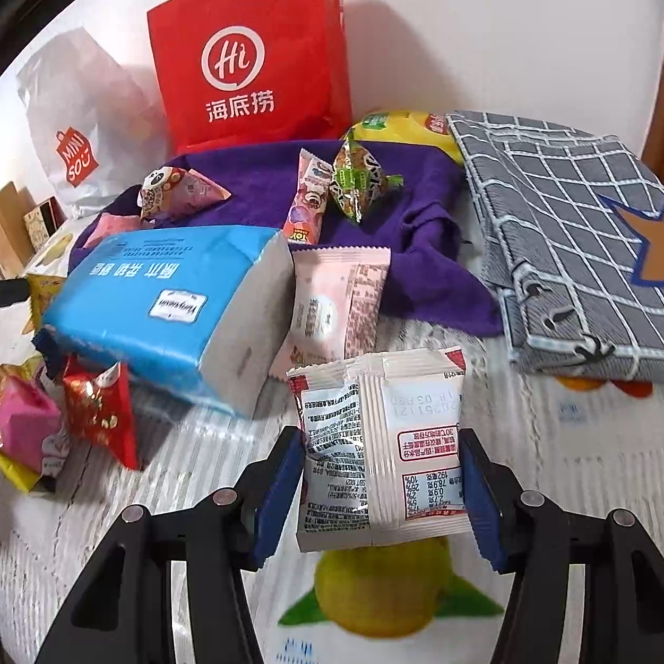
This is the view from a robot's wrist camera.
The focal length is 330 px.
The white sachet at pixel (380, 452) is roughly 5 cm across.
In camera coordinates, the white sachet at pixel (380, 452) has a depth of 10 cm.
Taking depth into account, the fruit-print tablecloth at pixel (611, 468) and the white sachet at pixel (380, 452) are 12 cm apart.
